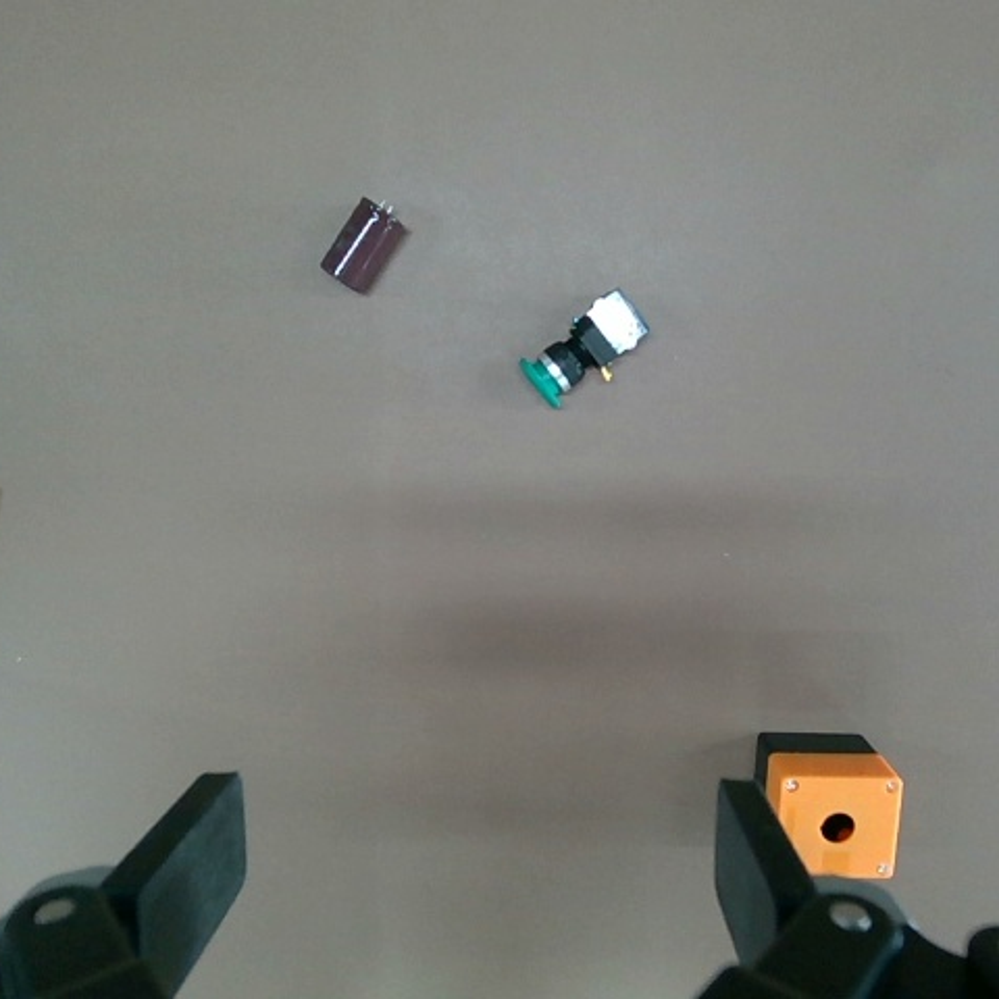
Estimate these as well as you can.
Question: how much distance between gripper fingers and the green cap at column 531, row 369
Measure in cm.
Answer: 37.0

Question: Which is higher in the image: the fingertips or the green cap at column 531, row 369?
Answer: the green cap at column 531, row 369

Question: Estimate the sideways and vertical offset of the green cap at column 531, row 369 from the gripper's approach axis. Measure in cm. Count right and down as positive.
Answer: (0.9, -10.3)

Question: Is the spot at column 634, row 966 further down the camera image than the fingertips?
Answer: yes

